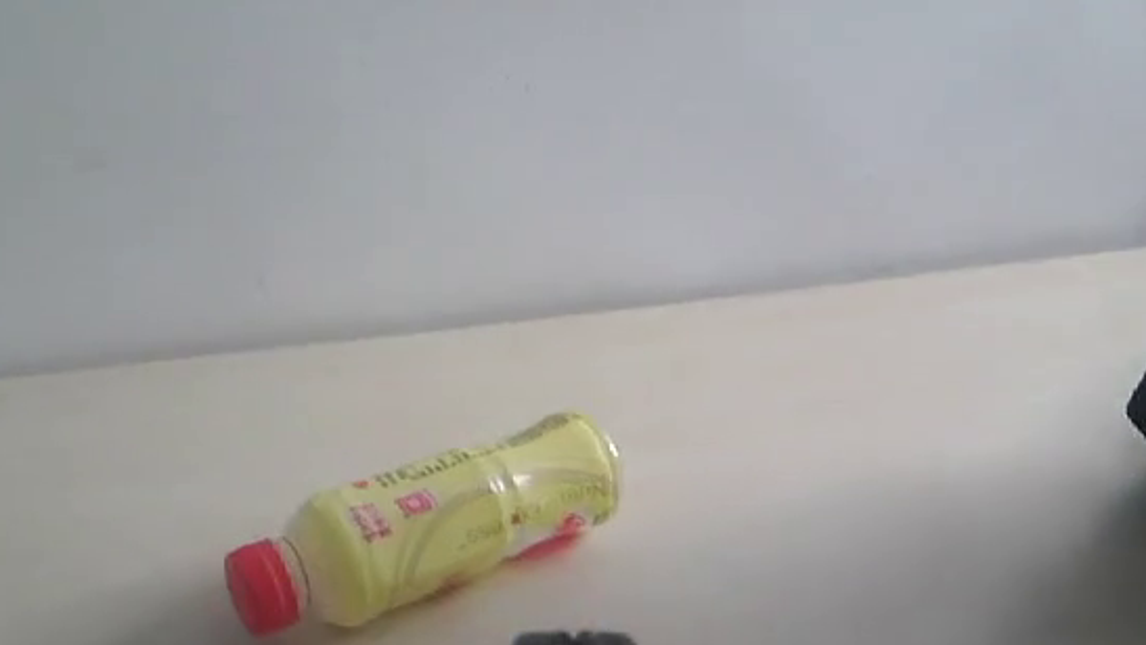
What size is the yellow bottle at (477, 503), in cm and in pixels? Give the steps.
Physical size: about 20.1 cm
Endpoints: (233, 602), (614, 448)
Size in the image = sqrt((614 - 233)^2 + (602 - 448)^2) = 411 px
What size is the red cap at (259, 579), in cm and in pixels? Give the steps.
Physical size: about 4.1 cm
Endpoints: (248, 544), (277, 632)
Size in the image = sqrt((277 - 248)^2 + (632 - 544)^2) = 93 px
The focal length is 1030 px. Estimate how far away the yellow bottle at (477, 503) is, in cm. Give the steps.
Depth = focal length * physical size / size in the image = 1030 * 20.1 / 411 = 50.4 cm
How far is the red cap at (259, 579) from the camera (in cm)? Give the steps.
Depth = focal length * physical size / size in the image = 1030 * 4.1 / 93 = 45.4 cm
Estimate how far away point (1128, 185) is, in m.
0.920
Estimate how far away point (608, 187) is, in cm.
71.0
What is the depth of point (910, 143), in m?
0.791
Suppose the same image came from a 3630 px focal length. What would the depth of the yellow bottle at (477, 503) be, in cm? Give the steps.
Depth = focal length * physical size / size in the image = 3630 * 20.1 / 411 = 177.5 cm
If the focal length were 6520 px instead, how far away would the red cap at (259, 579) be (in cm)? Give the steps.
Depth = focal length * physical size / size in the image = 6520 * 4.1 / 93 = 287.4 cm
